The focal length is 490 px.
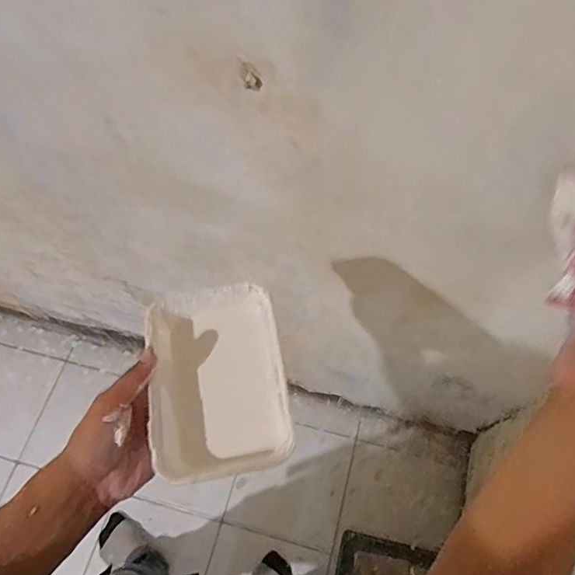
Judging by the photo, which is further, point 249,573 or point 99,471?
point 249,573

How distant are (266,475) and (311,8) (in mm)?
1229

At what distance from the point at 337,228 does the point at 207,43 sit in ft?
0.887

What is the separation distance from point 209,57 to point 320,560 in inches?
48.48

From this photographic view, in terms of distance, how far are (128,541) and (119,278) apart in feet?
2.455

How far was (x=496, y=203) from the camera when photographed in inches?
19.09

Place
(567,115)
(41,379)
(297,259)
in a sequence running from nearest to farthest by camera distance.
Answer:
(567,115) → (297,259) → (41,379)

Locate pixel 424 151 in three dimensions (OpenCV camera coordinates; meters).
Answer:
(0.131, -0.129, 0.463)

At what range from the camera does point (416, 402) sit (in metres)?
1.349

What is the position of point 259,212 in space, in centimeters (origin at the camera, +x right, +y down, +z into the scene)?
(-3.7, -9.9, 65.9)

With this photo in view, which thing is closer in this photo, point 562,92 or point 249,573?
point 562,92

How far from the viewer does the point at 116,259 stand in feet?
3.148

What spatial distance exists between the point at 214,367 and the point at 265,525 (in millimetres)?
1018

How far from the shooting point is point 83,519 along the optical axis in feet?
1.327

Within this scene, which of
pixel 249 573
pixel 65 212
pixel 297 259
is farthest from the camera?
pixel 249 573

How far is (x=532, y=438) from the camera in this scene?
36.5 centimetres

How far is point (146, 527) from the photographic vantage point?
4.302ft

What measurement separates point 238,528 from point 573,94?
1.285m

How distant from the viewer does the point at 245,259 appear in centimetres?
75.2

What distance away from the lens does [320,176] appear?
0.555 metres

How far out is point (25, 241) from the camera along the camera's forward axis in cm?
102.3

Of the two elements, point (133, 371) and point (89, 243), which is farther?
point (89, 243)

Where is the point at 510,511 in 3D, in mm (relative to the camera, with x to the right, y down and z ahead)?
(167, 167, 353)
